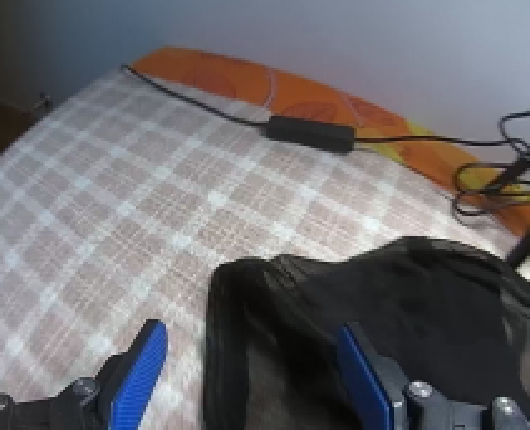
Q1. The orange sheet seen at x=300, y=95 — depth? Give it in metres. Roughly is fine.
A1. 0.31

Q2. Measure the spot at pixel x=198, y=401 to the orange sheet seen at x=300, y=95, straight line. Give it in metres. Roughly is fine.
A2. 0.28

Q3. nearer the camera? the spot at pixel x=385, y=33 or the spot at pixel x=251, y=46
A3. spot at pixel x=385, y=33

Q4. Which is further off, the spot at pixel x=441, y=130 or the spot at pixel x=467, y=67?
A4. spot at pixel x=441, y=130

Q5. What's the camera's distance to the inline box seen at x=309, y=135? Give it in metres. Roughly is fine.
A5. 0.25

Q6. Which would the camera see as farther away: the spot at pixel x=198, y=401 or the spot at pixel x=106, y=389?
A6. spot at pixel x=198, y=401

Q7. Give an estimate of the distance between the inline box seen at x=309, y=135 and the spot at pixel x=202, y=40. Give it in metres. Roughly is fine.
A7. 0.22

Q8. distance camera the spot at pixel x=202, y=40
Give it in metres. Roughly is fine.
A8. 0.36

